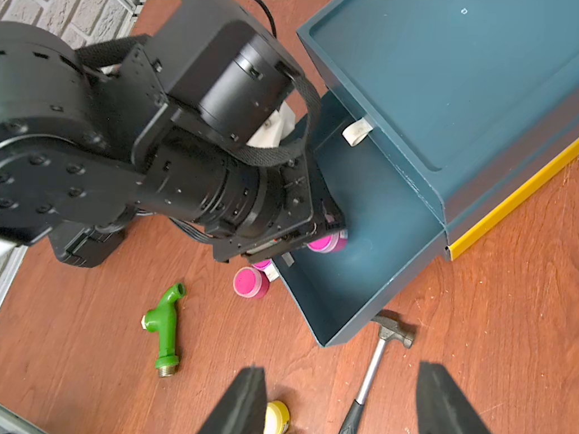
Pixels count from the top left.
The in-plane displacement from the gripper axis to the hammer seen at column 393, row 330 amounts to 0.051 m right and 0.233 m down.
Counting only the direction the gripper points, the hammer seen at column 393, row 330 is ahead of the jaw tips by 0.230 m.
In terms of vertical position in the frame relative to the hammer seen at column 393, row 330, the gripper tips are further down.
